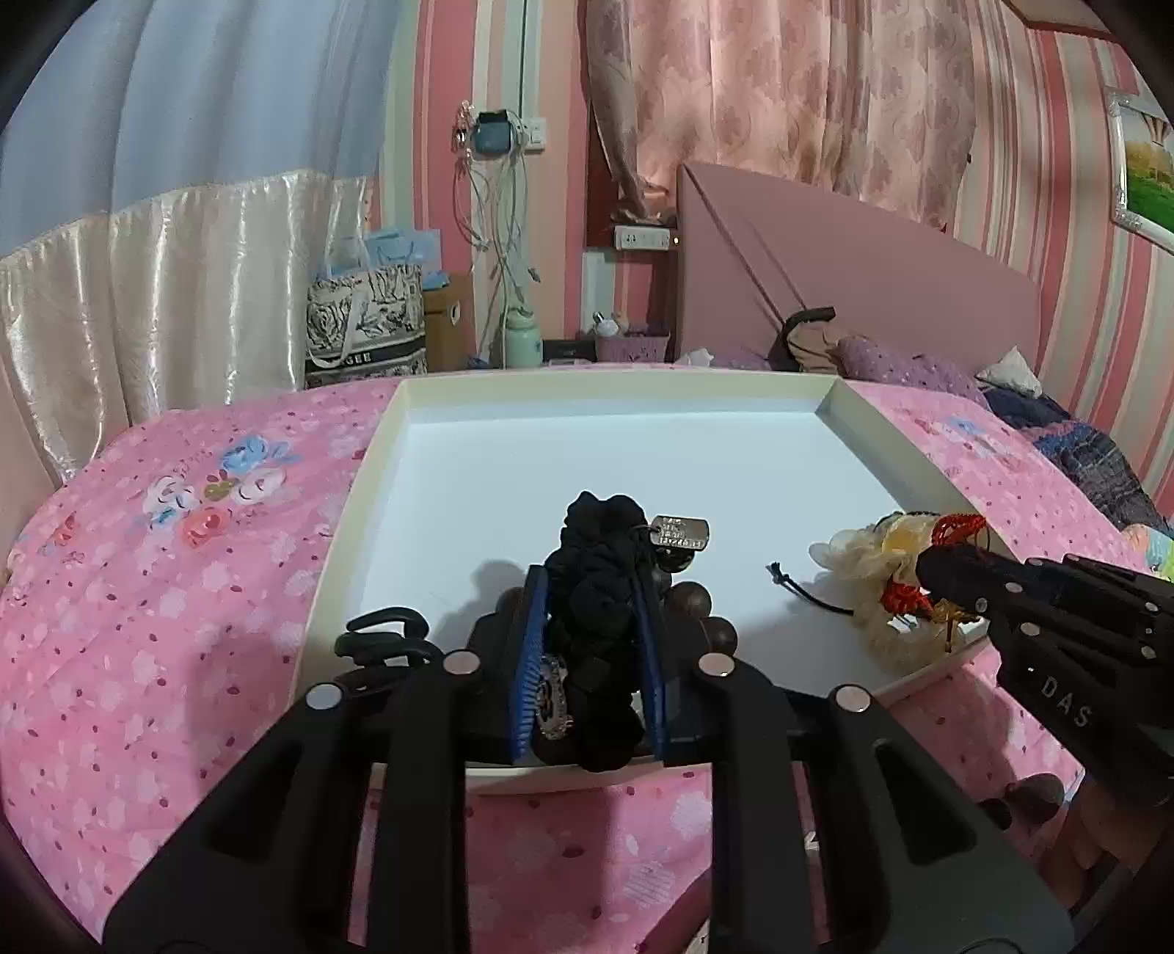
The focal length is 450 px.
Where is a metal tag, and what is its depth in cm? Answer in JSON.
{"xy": [666, 531], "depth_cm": 12.7}
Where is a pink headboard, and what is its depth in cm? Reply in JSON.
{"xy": [768, 246], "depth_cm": 102.7}
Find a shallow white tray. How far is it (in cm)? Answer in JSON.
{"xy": [475, 465], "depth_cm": 25.8}
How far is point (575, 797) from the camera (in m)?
0.115
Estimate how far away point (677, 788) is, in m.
0.118
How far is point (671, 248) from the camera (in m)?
1.069
